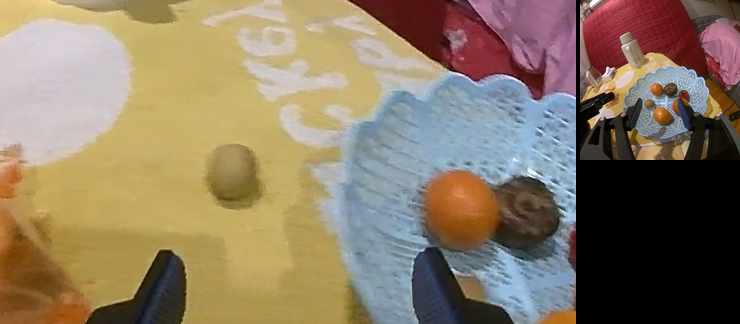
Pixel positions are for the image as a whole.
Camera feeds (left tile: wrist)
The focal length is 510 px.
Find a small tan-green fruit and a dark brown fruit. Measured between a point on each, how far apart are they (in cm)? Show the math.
Small tan-green fruit: at (231, 171), depth ~ 25.1 cm
Dark brown fruit: at (526, 213), depth ~ 24.3 cm
Gap in the image plane ~ 15.2 cm
Depth gap = 25.1 - 24.3 = 0.8 cm
Distance = sqrt(gap in the image plane**2 + depth gap**2) = sqrt(15.2**2 + 0.8**2) = 15.2 cm
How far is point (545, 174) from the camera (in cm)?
27.9
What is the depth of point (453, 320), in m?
0.09
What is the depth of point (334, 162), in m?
0.29
